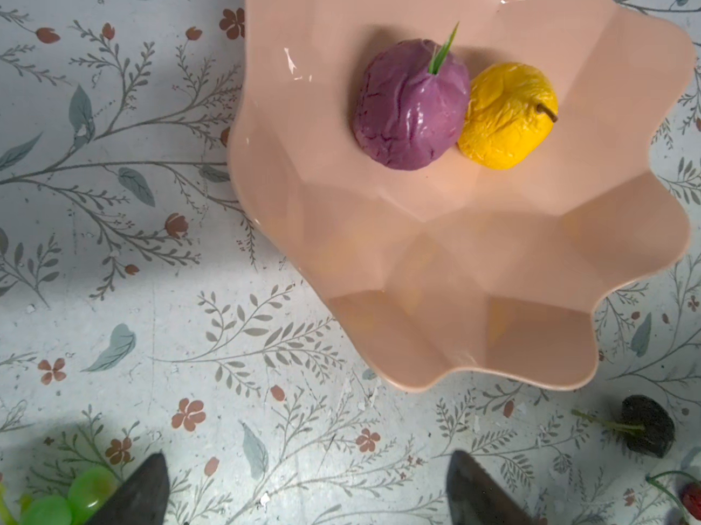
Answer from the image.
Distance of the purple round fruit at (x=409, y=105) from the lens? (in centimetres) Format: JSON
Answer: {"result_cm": 17.4}
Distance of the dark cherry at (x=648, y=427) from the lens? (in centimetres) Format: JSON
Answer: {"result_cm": 26.2}
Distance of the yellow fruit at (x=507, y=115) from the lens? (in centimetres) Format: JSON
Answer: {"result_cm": 20.1}
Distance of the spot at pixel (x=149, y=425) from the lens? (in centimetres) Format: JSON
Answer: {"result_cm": 17.4}
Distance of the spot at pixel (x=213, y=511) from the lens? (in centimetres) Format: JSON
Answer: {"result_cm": 18.5}
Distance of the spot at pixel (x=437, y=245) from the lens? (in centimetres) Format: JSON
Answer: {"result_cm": 22.9}
